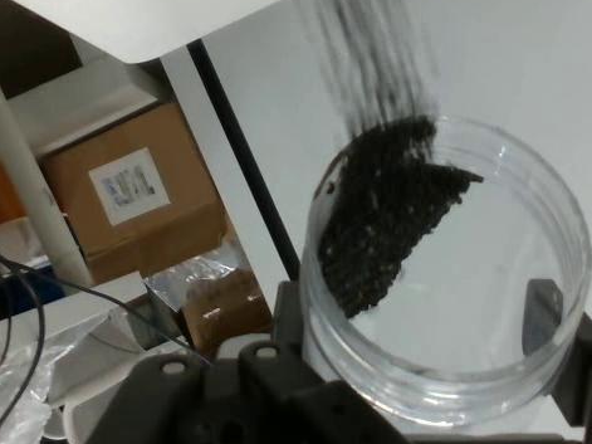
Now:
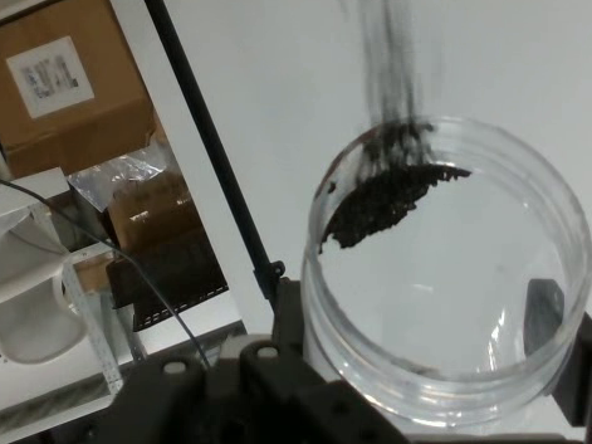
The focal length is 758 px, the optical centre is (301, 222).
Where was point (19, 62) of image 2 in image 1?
[100, 174]
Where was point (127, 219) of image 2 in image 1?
[200, 317]
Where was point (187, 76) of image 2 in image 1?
[257, 181]
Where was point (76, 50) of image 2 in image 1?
[152, 160]
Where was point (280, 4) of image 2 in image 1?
[344, 107]
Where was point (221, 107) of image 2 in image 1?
[290, 207]
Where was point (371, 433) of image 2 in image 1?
on the gripper
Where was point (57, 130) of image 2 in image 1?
[134, 235]
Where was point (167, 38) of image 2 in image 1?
[238, 147]
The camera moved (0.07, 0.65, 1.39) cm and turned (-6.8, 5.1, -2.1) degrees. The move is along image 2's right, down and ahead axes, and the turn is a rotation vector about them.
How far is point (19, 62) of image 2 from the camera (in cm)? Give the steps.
Same point in image 1: (100, 174)
Lens distortion: small
Corrected for the turn = (100, 174) rotated by (6.8, -5.1, 2.1) degrees = (26, 71)
Parallax in y = 71 − 62 = 9 px, too small to triangulate
Estimated depth ≈ 109.1 cm
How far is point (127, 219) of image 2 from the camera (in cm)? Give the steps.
Same point in image 1: (200, 317)
Lens distortion: small
Corrected for the turn = (200, 317) rotated by (6.8, -5.1, 2.1) degrees = (129, 222)
Parallax in y = 222 − 219 = 3 px, too small to triangulate
Estimated depth ≈ 157.6 cm
